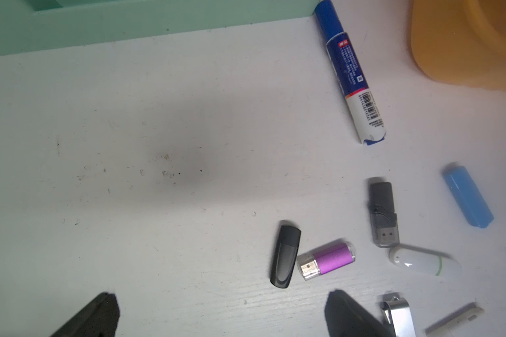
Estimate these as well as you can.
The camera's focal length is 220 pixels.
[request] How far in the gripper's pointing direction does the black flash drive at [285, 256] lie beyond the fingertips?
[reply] The black flash drive at [285, 256] is 8.4 centimeters ahead.
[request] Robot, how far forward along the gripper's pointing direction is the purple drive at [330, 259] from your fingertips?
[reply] Close to 8.3 centimeters.
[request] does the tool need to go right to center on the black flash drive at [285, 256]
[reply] yes
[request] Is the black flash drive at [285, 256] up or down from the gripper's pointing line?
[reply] In gripper coordinates, pointing straight at the black flash drive at [285, 256] requires the gripper to move down.
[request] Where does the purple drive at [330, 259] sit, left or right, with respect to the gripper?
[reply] Right, no doubt.
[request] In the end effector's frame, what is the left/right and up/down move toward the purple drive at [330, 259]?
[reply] In the gripper frame, pointing the fingers straight at the purple drive at [330, 259] calls for a shift of 9.5 centimeters to the right and 6.4 centimeters down.
